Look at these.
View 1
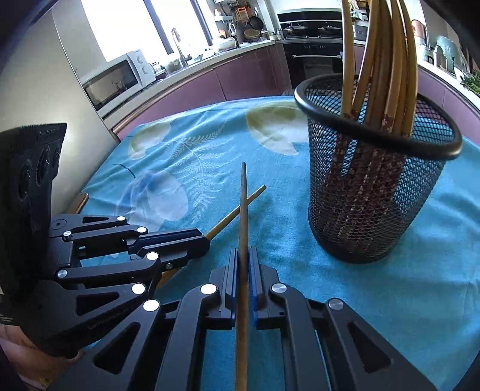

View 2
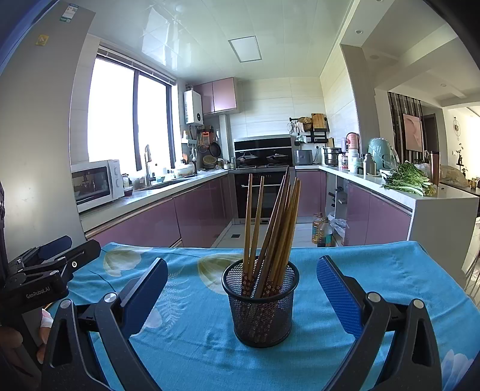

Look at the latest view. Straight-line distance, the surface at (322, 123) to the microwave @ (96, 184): one hundred fifteen inches.
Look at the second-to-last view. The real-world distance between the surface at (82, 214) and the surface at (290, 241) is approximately fifteen inches.
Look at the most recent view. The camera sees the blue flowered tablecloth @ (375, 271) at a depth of eleven inches.
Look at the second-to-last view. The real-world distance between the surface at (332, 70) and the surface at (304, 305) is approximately ninety-four inches.
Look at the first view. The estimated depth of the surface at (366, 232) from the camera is three inches.
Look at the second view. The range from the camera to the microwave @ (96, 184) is thirty inches.
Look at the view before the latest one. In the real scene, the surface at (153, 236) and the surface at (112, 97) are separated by thirty-five inches, point to point.
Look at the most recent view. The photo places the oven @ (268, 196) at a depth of ninety-seven inches.
